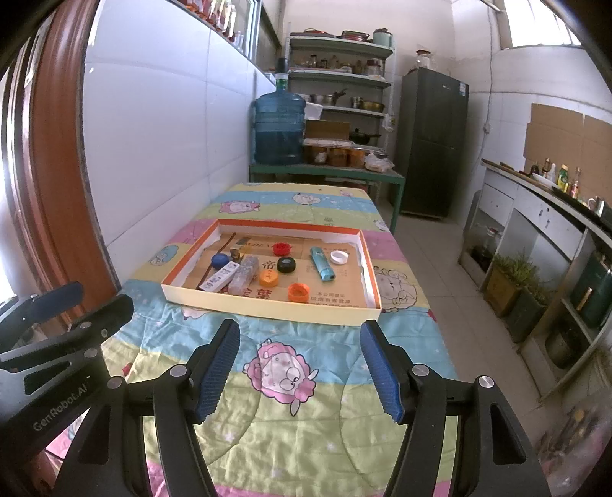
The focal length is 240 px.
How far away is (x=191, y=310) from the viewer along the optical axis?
0.949ft

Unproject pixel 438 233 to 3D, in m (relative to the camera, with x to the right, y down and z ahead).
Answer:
(1.219, -0.259, 1.850)

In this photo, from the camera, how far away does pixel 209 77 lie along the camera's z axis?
0.50 meters

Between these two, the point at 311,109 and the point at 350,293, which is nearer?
the point at 350,293

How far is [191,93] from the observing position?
441 millimetres

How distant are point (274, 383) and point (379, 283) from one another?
0.23 m

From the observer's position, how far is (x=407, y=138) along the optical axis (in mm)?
1776

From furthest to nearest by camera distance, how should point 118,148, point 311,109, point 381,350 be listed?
point 311,109
point 118,148
point 381,350

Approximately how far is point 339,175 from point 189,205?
2.622 feet

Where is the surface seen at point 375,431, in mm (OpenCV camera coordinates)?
(71, 162, 175)

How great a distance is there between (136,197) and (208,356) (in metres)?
0.40

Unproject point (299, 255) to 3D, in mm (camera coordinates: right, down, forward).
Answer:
(-3, -11, 423)

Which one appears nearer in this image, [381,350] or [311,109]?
[381,350]

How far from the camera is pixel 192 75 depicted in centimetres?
41.5

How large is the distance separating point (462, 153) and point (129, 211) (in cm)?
264.4

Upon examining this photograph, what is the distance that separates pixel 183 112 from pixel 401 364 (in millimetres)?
625

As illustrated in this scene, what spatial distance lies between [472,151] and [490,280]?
57.71 inches

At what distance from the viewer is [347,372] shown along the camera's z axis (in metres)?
0.23

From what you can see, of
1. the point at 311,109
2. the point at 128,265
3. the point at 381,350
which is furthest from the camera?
the point at 311,109

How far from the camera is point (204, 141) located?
580 mm

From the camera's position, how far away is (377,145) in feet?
6.54

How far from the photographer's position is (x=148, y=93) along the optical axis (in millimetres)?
288

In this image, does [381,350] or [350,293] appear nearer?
[381,350]
